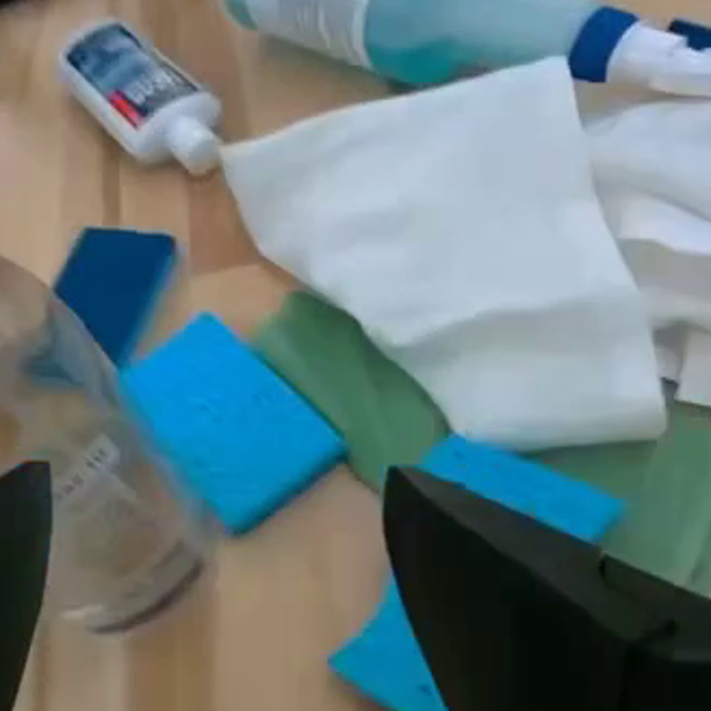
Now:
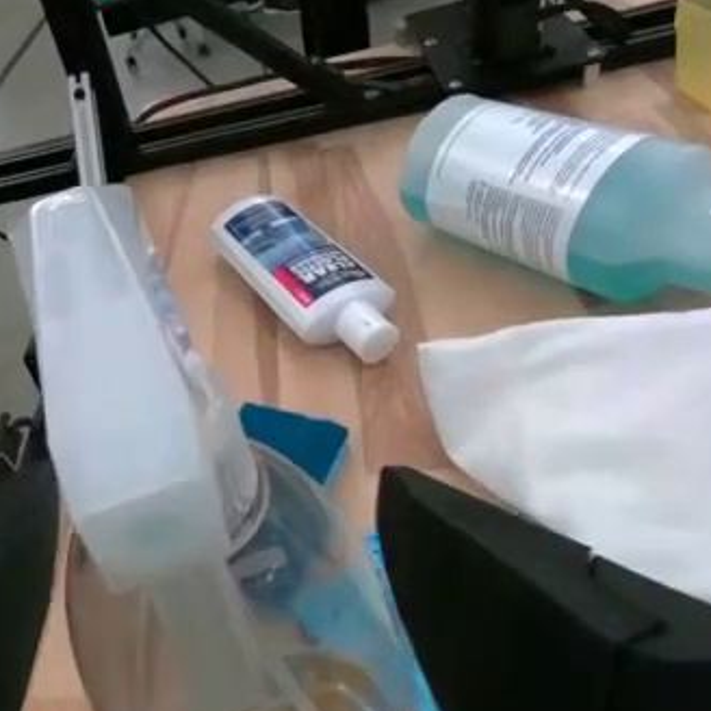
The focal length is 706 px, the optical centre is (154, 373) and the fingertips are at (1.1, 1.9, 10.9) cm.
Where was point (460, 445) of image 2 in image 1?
[265, 238]
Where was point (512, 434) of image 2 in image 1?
[305, 222]
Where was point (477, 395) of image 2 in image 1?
[274, 190]
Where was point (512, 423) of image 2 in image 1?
[304, 212]
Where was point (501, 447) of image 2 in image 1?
[297, 235]
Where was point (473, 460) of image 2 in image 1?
[276, 251]
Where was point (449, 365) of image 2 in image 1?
[247, 164]
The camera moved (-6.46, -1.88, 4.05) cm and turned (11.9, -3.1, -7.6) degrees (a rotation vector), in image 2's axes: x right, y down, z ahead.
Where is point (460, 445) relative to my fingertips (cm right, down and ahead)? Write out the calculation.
Match in image 1: (265, 238)
Lens distortion: small
With the camera's turn undone = (265, 238) rotated by (-11.9, 3.1, 7.6) degrees = (310, 403)
Parallax in x = 310 - 460 = -150 px
Pixels from centre = 310 - 154 = 156 px
Depth = (focal length * move right - pixels from centre * move ahead) / parallax = (706 * (-6.46) - 156 * 4.05) / (-150) = (-4560.76 - 631.8) / (-150) = -5192.56 / (-150) = 34.6 cm
Right of the camera = (x - centre x) * depth / focal length = (460 - 154) * 34.6 / 706 = 15.0 cm
Down from the camera = (y - centre y) * depth / focal length = (445 - 373) * 34.6 / 706 = 3.5 cm
Offset = (right, down, depth) - fingertips = (15.0, 3.5, 34.6) - (1.1, 1.9, 10.9) = (13.9, 1.6, 23.7) cm
Between the fingers? no
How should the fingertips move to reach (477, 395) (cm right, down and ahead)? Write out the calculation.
Match in image 1: (274, 190)
Lens distortion: small
With the camera's turn undone = (274, 190) rotated by (-11.9, 3.1, 7.6) degrees = (323, 358)
Parallax in x = 323 - 477 = -154 px
Pixels from centre = 323 - 154 = 169 px
Depth = (focal length * move right - pixels from centre * move ahead) / parallax = (706 * (-6.46) - 169 * 4.05) / (-154) = (-4560.76 - 684.45) / (-154) = -5245.21 / (-154) = 34.1 cm
Right of the camera: about 15.7 cm
Down from the camera: about 1.1 cm
Offset = (right, down, depth) - fingertips = (15.7, 1.1, 34.1) - (1.1, 1.9, 10.9) = (14.6, -0.8, 23.2) cm
Between the fingers? no
